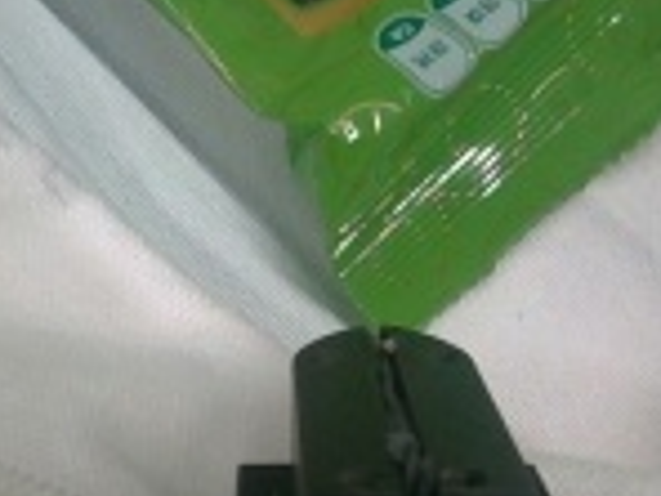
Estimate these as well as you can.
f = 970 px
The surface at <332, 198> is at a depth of 12.4 centimetres.
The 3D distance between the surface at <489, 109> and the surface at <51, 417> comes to 7.0 centimetres.
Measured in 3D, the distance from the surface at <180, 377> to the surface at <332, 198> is 3.6 centimetres.
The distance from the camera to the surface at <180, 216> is 13.0 centimetres.
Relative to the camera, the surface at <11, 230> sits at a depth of 10.2 centimetres.
